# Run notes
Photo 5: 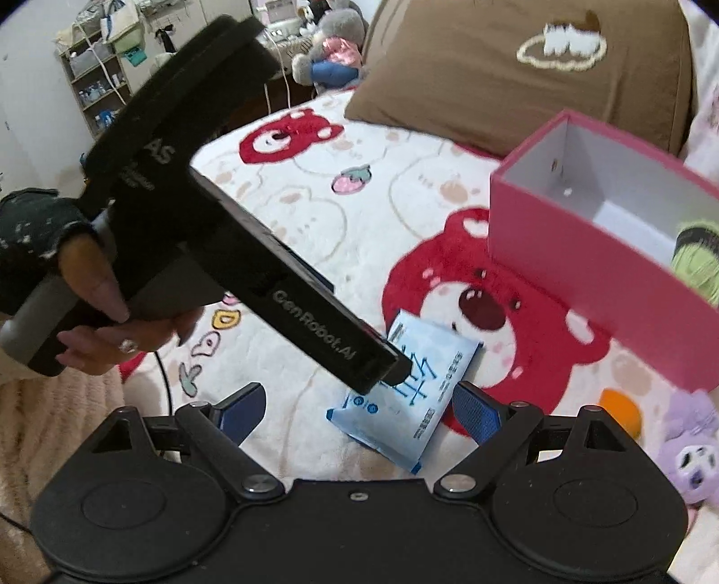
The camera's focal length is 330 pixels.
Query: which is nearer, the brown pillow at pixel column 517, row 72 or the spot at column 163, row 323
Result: The spot at column 163, row 323.
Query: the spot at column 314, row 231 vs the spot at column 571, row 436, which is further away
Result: The spot at column 314, row 231.
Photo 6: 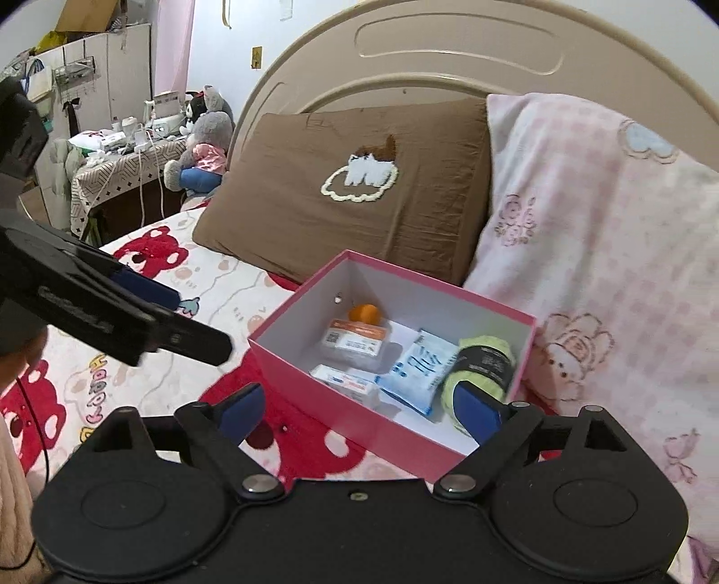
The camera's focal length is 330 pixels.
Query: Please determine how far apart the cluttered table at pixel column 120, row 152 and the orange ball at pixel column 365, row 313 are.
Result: 133.9 centimeters.
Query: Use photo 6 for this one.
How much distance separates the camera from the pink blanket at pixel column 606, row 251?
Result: 29.7 centimeters.
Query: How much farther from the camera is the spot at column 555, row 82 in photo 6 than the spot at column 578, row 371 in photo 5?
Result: 6.7 centimeters.
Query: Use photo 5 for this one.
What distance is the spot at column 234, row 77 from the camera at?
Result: 8.1 centimeters.
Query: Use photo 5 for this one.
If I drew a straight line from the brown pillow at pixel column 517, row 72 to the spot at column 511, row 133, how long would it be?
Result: 10.4 centimeters.
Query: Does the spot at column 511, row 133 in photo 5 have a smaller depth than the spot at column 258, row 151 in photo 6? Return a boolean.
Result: True
